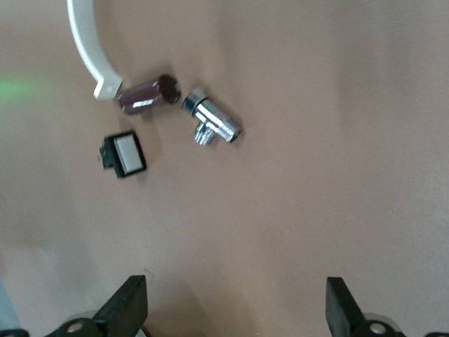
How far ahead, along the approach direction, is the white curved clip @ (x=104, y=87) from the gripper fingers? About 17.5 cm along the axis.
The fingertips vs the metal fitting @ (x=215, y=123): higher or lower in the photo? The fingertips are lower in the photo.
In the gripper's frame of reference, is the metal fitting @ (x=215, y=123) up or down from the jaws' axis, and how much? The gripper should go 10.1 cm up.
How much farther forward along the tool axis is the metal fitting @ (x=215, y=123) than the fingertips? I'd say 12.2 cm.
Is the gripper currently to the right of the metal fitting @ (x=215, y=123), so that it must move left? Yes
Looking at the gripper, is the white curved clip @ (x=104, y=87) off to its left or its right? The white curved clip @ (x=104, y=87)? left.
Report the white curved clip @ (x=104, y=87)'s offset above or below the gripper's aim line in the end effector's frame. The gripper should go 14.5 cm up.
